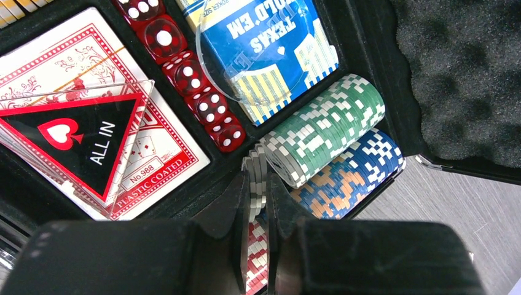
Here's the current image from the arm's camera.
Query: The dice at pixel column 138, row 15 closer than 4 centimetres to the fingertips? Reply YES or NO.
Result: NO
